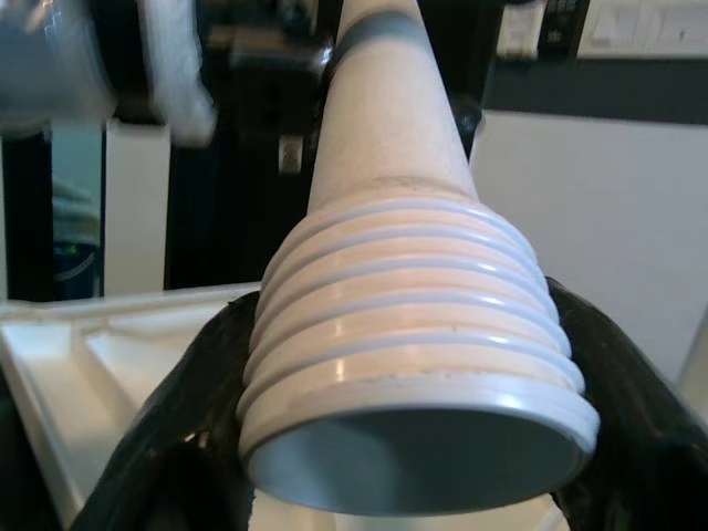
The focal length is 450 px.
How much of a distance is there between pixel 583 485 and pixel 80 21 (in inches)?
6.29

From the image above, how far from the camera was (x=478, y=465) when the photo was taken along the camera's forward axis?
66 mm

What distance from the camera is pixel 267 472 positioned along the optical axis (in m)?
0.063

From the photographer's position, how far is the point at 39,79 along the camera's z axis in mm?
131

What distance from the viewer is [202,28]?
0.455ft

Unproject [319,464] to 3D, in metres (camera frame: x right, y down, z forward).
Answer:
(-0.005, 0.031, 0.068)

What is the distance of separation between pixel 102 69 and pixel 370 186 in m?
0.110

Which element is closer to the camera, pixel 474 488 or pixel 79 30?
pixel 474 488

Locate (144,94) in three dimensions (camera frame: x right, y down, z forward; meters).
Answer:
(-0.065, -0.051, 0.138)

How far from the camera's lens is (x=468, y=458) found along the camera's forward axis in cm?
6.5

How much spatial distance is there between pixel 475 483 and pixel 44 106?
15.8cm

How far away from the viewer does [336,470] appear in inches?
2.73

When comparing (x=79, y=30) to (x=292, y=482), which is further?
(x=79, y=30)

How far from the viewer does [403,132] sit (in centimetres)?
7.9

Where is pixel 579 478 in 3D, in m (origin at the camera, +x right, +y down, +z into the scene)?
(0.033, 0.032, 0.064)

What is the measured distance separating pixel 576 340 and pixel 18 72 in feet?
0.522

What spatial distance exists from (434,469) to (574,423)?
23 millimetres

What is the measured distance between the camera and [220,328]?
70 millimetres

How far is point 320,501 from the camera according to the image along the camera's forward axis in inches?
2.75

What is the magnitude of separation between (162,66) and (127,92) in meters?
0.017

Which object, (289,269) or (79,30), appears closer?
(289,269)
